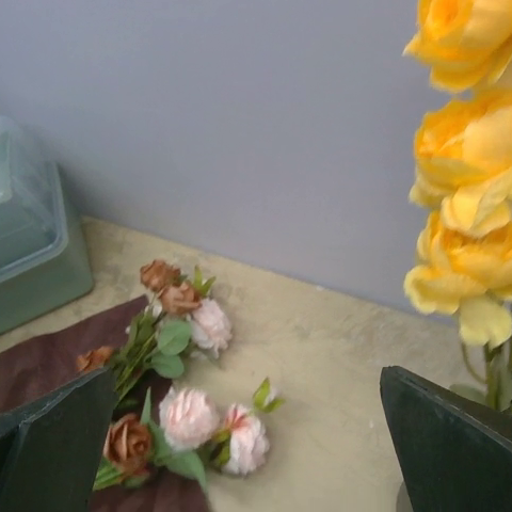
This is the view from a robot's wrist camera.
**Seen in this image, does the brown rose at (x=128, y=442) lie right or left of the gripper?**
left

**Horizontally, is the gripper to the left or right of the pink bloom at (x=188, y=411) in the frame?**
right

